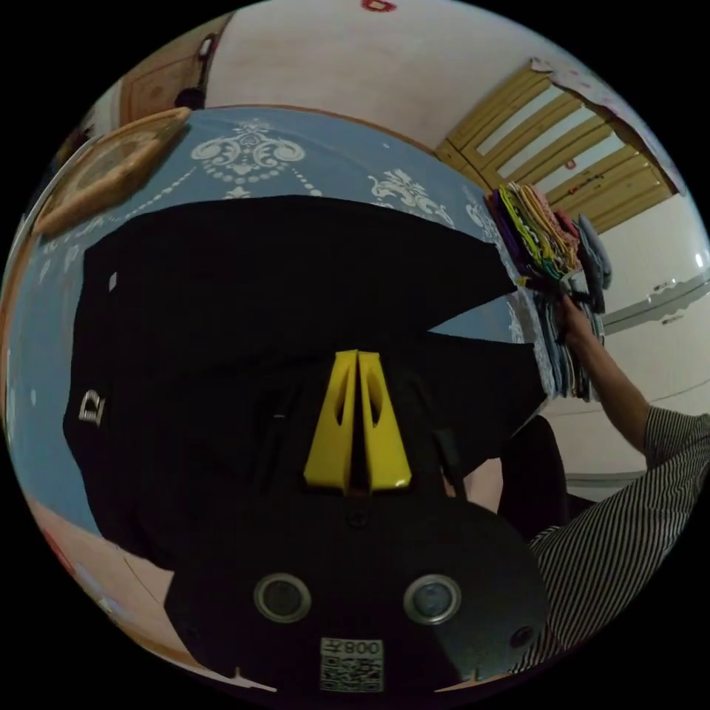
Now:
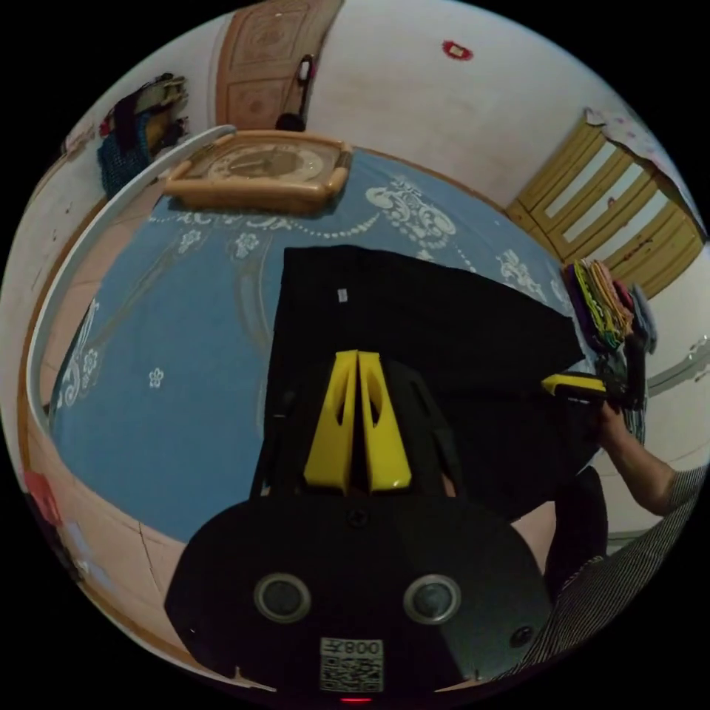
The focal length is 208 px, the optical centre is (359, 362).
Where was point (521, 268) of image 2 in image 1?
[412, 188]
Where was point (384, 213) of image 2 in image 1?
[204, 163]
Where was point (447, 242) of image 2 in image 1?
[282, 170]
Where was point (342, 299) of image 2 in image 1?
[113, 282]
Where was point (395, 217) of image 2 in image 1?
[215, 163]
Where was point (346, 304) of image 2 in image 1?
[115, 286]
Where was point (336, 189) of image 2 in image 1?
[139, 165]
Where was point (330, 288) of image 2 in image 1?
[107, 275]
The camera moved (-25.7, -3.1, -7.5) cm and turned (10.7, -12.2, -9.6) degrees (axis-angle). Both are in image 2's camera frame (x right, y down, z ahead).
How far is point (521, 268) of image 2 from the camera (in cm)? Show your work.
Same point in image 1: (412, 188)
Lens distortion: too large to triangulate
Estimated depth ≈ 58.1 cm
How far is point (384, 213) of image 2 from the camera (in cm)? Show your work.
Same point in image 1: (204, 163)
Lens distortion: too large to triangulate
Estimated depth ≈ 44.2 cm
